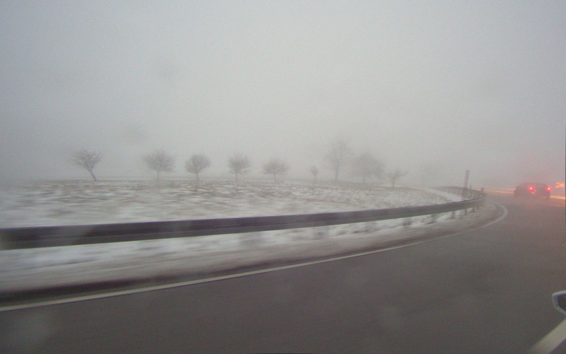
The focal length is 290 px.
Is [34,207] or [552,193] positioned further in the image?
[552,193]

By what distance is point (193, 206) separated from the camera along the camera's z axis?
13.3 m

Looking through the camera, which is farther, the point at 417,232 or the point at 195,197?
the point at 195,197

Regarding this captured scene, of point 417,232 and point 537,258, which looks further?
point 417,232

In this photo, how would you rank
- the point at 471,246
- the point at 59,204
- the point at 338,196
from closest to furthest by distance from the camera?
the point at 471,246 → the point at 59,204 → the point at 338,196

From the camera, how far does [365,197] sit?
24363 millimetres

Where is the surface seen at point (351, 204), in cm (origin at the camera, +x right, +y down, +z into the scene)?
(427, 157, 1873)

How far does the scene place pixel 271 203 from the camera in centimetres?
1612

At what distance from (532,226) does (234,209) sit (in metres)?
11.6

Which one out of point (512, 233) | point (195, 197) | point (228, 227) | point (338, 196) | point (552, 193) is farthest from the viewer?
point (552, 193)

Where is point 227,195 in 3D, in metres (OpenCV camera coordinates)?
(-3.95, 1.06, 19.80)

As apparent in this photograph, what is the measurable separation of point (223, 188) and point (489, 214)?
63.6ft

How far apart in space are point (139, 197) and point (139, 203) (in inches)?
99.1

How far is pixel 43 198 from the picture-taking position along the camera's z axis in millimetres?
13842

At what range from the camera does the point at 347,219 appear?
7.48m

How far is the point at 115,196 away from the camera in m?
16.7

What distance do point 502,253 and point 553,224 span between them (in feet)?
23.2

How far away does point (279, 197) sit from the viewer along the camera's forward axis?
20.3 meters

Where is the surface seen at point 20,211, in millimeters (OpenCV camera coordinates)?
(-9255, 1067, 10142)

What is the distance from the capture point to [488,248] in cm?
702

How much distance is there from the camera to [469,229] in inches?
380

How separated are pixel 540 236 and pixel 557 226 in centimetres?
295

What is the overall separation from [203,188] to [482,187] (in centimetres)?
1939
